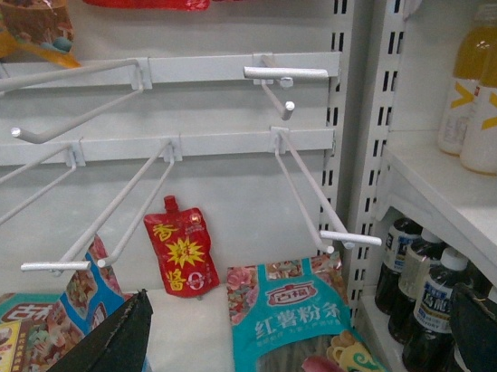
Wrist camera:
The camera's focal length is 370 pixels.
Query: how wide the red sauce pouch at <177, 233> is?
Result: approx. 8.9 centimetres
